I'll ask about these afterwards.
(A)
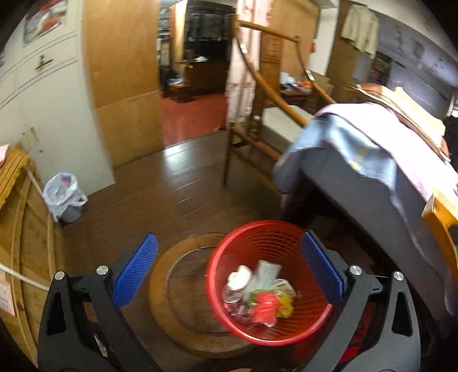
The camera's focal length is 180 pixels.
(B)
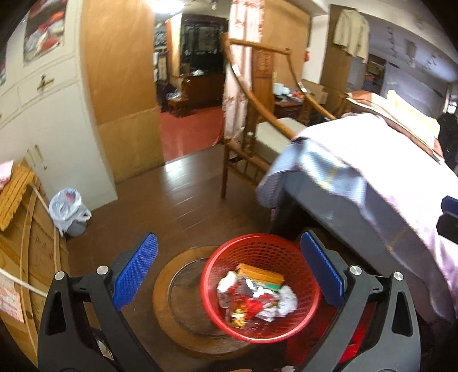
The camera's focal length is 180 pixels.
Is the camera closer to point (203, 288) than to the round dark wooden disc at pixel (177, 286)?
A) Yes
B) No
A
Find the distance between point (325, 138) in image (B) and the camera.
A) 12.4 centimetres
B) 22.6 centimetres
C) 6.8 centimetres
B
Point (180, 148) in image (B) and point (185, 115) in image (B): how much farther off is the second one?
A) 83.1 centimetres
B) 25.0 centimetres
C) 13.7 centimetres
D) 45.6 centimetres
A
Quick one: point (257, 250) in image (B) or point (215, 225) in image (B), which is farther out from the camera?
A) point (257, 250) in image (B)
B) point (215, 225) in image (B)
B
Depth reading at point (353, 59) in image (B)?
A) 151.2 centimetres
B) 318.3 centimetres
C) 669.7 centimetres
A
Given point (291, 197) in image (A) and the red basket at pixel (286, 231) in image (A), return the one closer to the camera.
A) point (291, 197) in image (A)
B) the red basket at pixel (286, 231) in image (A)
B
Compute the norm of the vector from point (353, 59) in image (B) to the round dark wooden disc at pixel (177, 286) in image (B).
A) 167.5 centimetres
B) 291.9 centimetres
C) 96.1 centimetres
B
